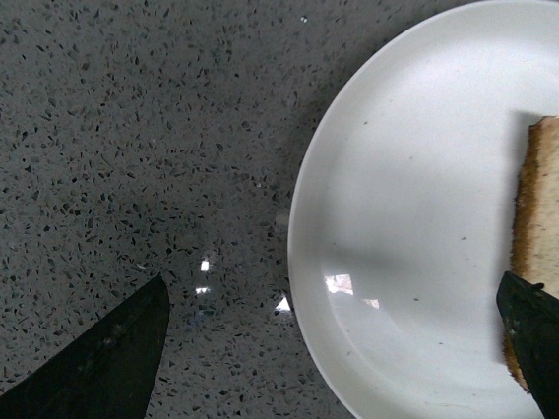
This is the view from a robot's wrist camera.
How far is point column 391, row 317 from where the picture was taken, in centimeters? 15.9
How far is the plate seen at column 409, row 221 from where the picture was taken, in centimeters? 15.9
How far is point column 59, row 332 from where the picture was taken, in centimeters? 14.8
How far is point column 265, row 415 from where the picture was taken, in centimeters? 15.8
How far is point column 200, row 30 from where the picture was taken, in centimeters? 15.1
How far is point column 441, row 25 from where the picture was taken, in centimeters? 14.4
